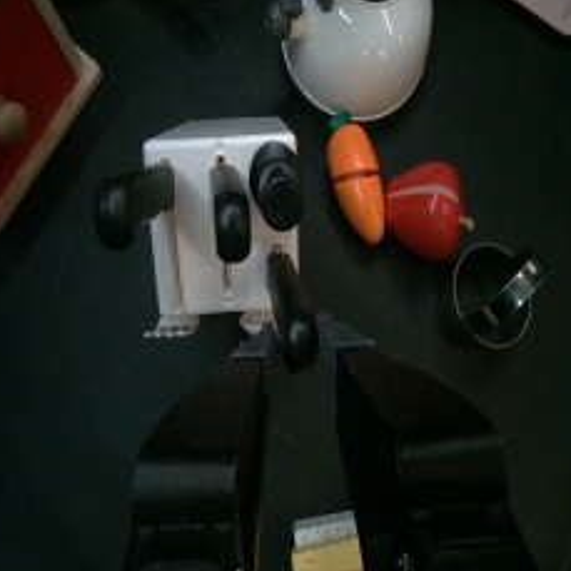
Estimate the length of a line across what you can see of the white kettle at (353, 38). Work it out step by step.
Actual span ≈ 11.4 cm
Opposite edges: (280, 38), (430, 38)
Span in the image = 430 − 280 = 150 px
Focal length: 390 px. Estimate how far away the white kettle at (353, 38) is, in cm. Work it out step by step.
Distance from the camera = focal length × actual span / span in the image = 390 × 11.4 / 150 = 29.6 cm
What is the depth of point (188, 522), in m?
0.069
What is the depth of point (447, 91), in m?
0.329
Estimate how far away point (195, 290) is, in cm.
19.5
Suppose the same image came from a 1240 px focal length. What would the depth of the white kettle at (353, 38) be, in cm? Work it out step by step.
Distance from the camera = focal length × actual span / span in the image = 1240 × 11.4 / 150 = 94.2 cm
